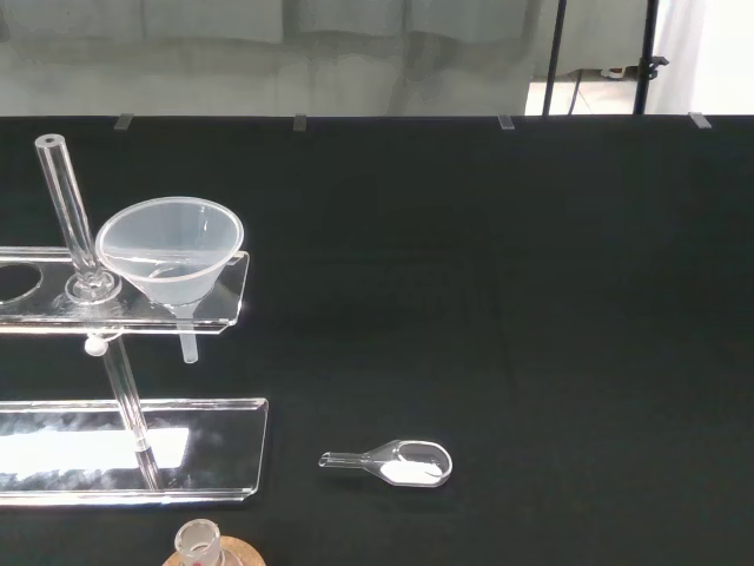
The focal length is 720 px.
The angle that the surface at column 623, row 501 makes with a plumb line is 90°.
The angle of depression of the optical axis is 40°.
